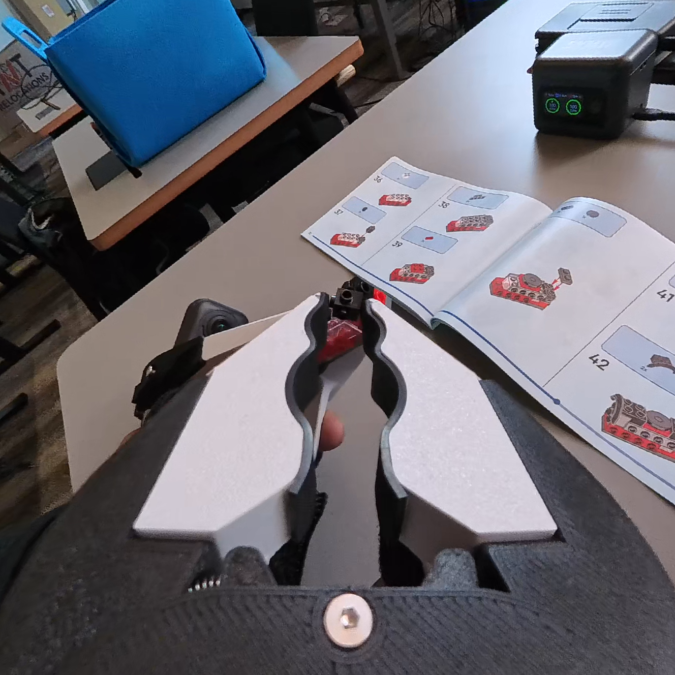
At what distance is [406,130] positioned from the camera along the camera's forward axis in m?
0.457

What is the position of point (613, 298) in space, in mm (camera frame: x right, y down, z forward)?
(159, -22, 230)

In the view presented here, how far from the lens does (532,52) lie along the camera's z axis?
17.60 inches

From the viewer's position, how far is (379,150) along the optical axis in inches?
17.83

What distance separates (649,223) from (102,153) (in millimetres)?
1425

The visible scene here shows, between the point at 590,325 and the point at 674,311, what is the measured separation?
43mm

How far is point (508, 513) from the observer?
0.067m

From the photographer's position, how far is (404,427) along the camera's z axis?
3.26 inches

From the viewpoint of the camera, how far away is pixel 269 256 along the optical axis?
41.9 centimetres

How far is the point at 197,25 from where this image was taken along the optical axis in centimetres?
90.0

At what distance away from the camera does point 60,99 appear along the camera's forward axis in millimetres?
2293

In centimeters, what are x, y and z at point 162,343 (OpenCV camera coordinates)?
(-17.0, 0.6, 40.6)

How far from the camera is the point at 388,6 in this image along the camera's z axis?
2.343 m

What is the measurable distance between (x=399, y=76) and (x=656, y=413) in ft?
9.221

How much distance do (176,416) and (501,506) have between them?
64mm

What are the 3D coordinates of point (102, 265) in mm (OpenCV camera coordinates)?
(-701, -215, 1253)

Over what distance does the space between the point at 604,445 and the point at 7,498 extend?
88.00 inches
